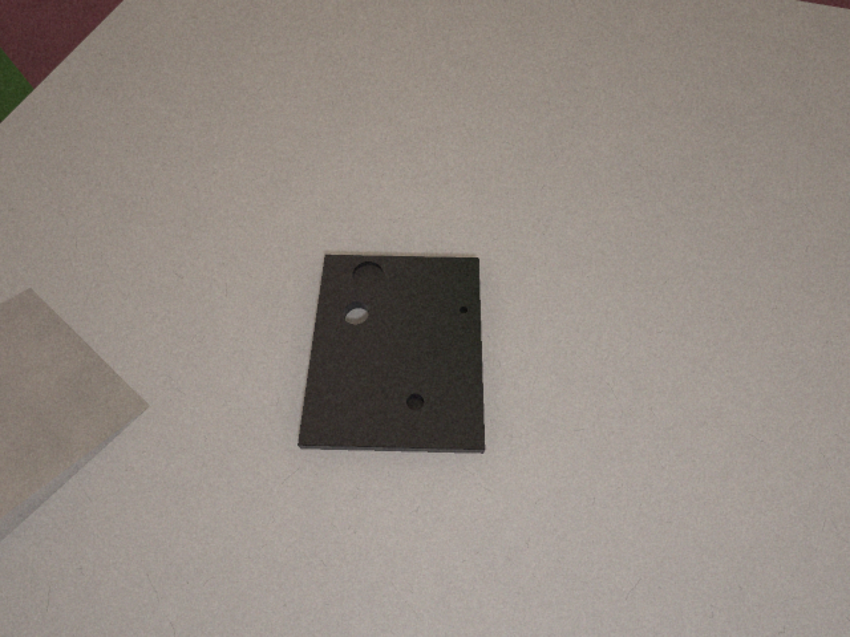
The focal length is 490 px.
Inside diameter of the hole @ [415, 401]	0.011 metres
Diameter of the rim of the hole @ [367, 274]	0.021 metres
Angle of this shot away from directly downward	27°
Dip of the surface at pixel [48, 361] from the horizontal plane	11°
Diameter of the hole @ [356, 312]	0.017 metres
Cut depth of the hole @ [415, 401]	0.008 metres
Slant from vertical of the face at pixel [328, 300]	90°
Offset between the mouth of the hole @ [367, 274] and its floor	0.004 metres
